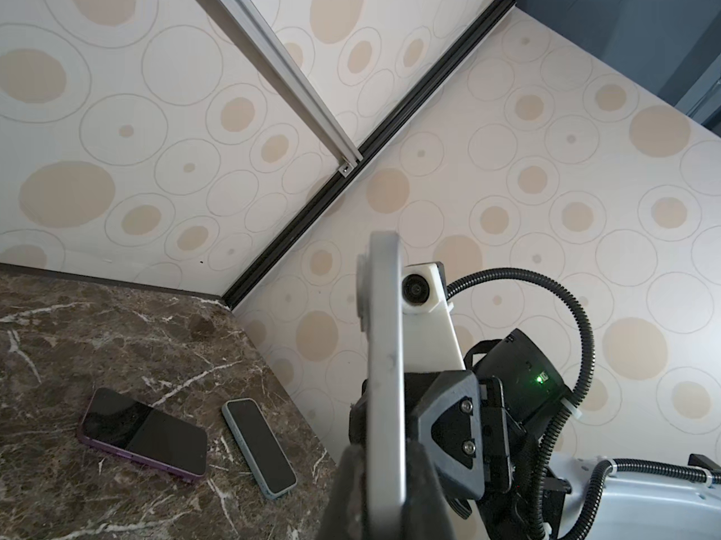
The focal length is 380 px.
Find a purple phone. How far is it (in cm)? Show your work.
Position in the image: (129, 430)
Endpoints: (87, 411), (206, 462)
Size in the image = √((206 − 87)² + (462 − 411)²) = 129 px
Real size ≈ 14.3 cm
Depth = focal length × real size ÷ size in the image = 380 × 14.3 ÷ 129 = 42.1 cm
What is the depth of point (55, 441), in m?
0.363
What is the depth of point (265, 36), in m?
0.508
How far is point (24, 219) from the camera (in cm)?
48.1
